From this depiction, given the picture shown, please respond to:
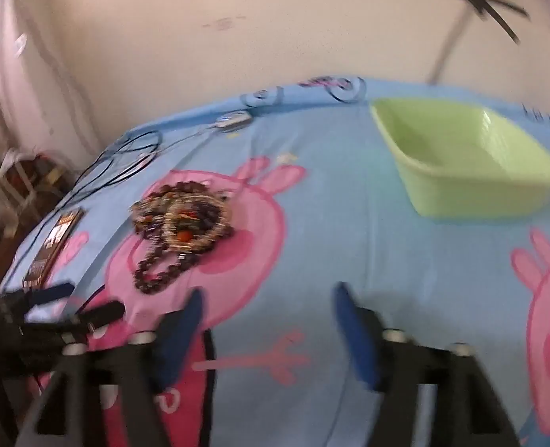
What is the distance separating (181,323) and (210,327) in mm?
58

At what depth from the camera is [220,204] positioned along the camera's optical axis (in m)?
0.22

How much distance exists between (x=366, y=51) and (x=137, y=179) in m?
0.47

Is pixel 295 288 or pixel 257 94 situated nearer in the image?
pixel 295 288

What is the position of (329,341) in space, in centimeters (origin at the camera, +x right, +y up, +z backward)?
(2.9, -6.1, -11.4)

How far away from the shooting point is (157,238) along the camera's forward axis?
21.4 centimetres

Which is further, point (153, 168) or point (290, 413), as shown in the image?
point (153, 168)

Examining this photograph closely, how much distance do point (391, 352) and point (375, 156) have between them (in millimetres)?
213

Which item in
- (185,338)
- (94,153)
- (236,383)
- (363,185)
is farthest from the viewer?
(94,153)

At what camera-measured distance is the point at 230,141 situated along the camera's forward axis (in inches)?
14.79

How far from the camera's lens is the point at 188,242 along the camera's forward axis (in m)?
0.19

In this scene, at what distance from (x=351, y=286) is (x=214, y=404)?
0.10 m

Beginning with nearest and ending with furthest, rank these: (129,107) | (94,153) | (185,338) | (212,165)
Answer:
1. (185,338)
2. (212,165)
3. (129,107)
4. (94,153)

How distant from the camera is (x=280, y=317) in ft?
0.43

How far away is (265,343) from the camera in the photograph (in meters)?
0.12

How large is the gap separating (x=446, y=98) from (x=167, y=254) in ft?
1.55

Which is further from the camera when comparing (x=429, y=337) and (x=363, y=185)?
(x=363, y=185)

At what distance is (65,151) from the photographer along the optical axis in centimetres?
52.9

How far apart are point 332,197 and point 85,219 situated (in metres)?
0.39

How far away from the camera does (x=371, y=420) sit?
7.7 cm

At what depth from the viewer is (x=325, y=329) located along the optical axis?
12.0 centimetres

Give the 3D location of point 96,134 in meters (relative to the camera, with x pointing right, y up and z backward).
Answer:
(-0.587, 0.299, -0.611)

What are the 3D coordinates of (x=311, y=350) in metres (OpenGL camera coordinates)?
(0.019, -0.065, -0.113)
